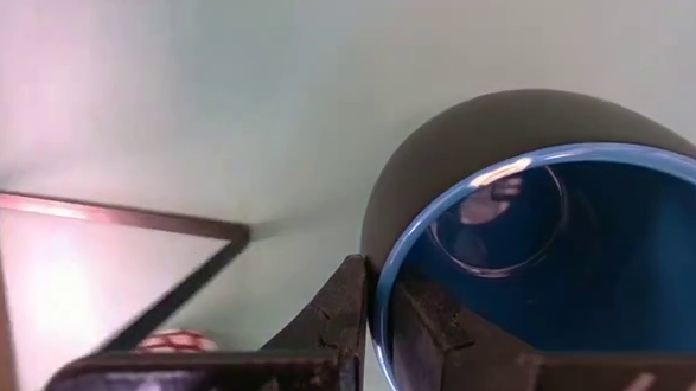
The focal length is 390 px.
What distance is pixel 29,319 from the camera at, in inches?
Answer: Depth: 10.2in.
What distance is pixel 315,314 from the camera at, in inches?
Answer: Depth: 2.8in.
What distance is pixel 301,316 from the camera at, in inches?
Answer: Depth: 2.7in.
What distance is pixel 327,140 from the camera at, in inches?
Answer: Depth: 7.8in.
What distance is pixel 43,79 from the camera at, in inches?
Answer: Depth: 8.4in.
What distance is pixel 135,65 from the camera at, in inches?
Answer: Depth: 8.0in.
